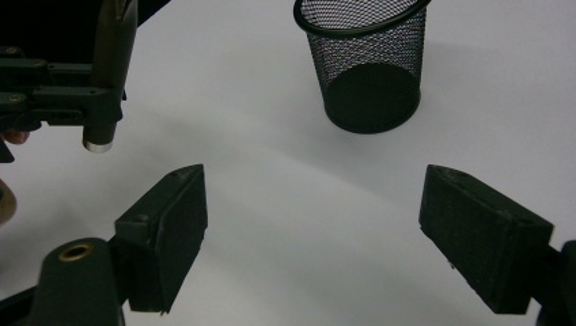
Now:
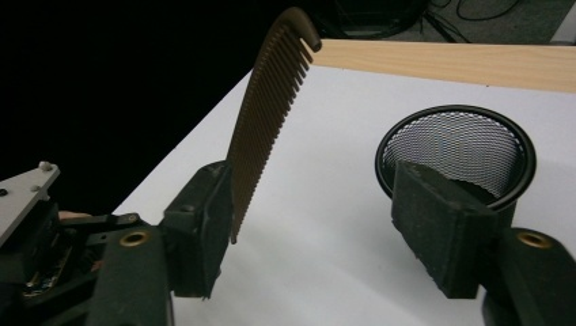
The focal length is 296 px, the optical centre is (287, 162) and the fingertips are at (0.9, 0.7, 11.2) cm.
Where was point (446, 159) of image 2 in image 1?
[369, 29]
